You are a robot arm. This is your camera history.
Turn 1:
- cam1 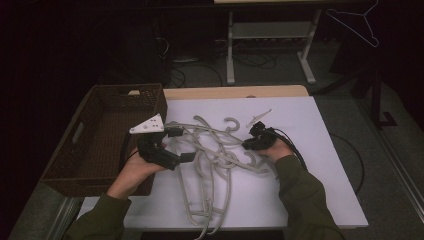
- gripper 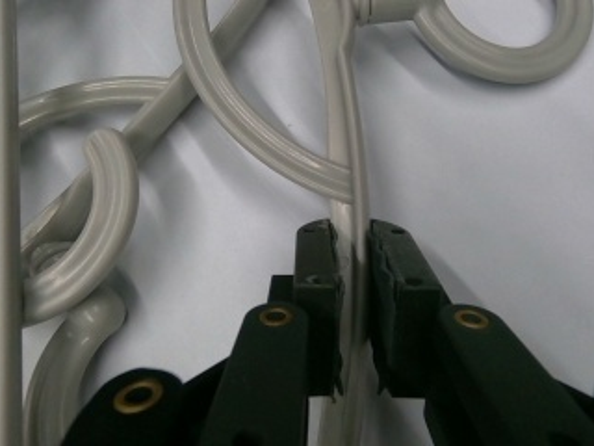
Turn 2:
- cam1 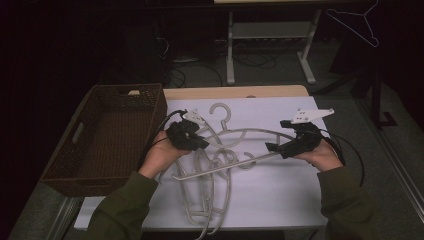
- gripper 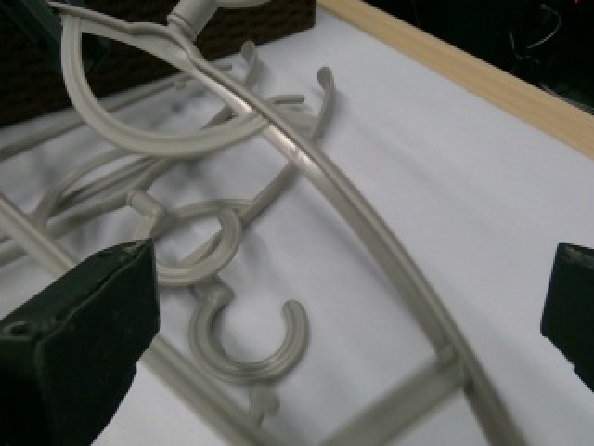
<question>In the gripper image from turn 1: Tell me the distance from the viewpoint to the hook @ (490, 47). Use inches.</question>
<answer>4.6</answer>
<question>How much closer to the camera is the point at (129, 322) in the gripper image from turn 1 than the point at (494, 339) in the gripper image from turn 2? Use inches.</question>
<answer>4.1</answer>
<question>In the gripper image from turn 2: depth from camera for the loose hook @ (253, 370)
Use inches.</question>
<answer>8.1</answer>
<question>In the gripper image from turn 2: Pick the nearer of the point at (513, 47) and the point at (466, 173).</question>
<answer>point at (466, 173)</answer>
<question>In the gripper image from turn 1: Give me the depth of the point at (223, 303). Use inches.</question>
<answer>4.4</answer>
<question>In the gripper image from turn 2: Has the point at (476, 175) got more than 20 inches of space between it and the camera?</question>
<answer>no</answer>
